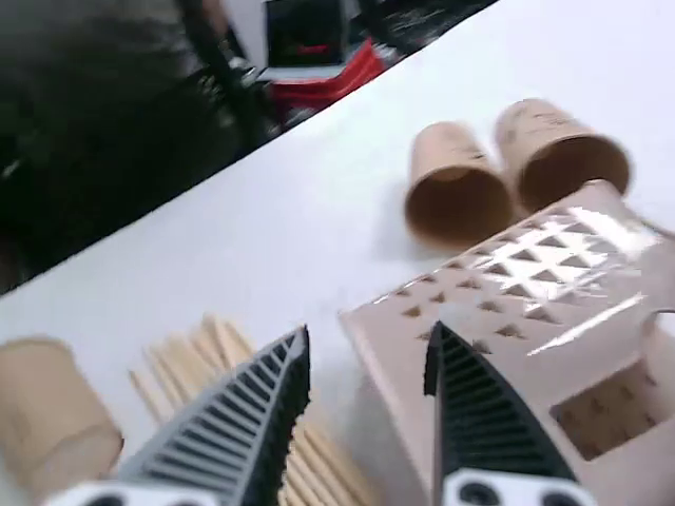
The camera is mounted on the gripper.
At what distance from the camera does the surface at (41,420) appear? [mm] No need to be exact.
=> The depth is 273 mm.
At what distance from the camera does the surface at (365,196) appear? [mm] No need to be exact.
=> The depth is 408 mm.
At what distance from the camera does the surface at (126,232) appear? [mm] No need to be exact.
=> The depth is 486 mm.
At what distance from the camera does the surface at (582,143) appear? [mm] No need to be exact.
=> The depth is 322 mm.
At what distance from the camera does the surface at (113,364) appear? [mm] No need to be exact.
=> The depth is 365 mm.
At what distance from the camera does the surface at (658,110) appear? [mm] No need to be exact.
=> The depth is 370 mm.
